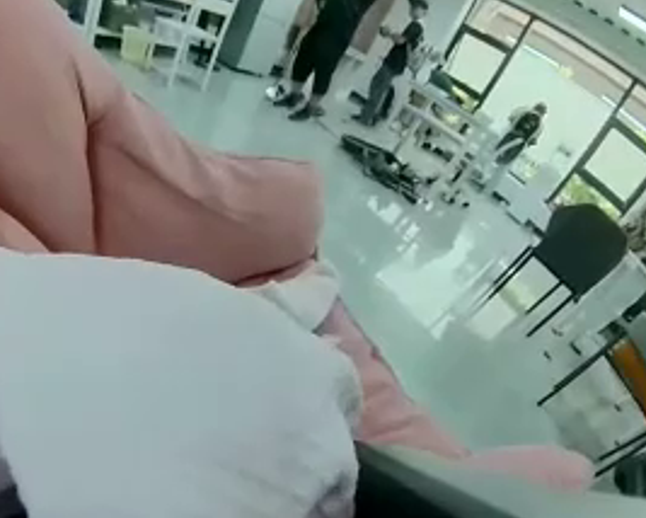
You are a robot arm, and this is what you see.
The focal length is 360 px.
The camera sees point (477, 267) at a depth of 2.908 metres.
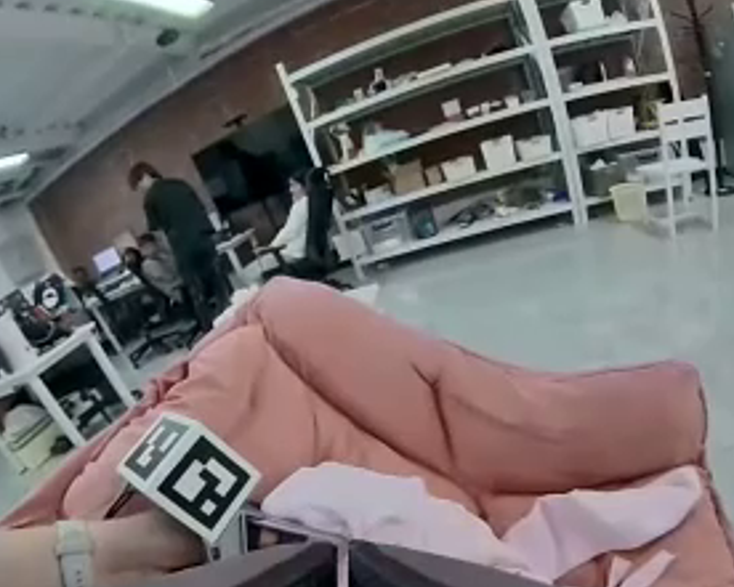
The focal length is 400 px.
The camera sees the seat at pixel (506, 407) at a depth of 0.588 metres.
